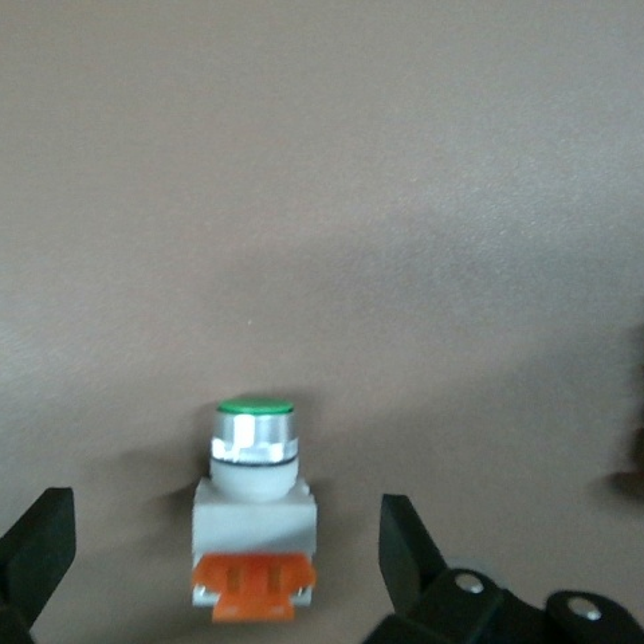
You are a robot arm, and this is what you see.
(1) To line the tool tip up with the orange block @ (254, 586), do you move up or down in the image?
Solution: down
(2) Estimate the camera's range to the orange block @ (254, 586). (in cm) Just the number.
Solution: 15
